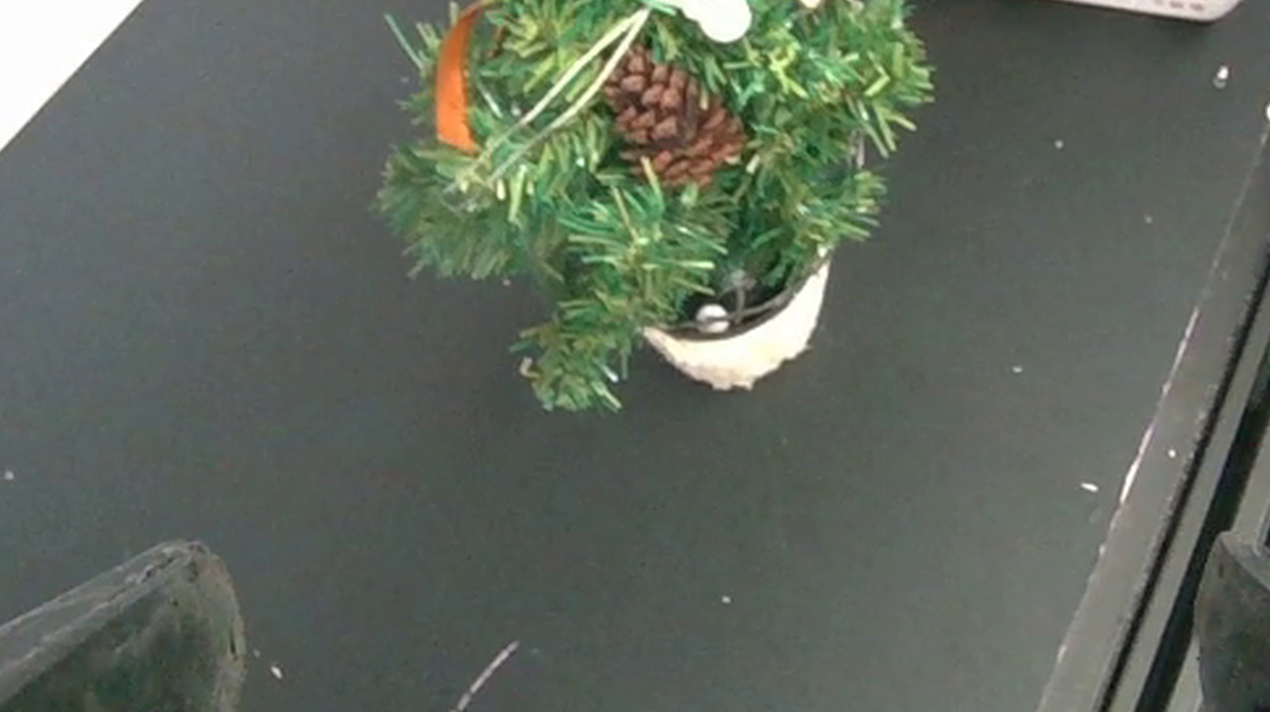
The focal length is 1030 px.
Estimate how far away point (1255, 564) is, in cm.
8.6
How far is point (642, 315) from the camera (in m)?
0.32
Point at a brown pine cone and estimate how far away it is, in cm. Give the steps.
Location: (669, 113)
Edges: (613, 76), (717, 168)
Span in pixels = √((717 − 613)² + (168 − 76)²) = 139 px
True span ≈ 4.2 cm
Distance from the camera = focal length × true span ÷ span in pixels = 1030 × 4.2 ÷ 139 = 31.1 cm
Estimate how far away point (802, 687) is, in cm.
43.8
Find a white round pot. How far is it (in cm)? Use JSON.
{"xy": [739, 344], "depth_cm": 44.4}
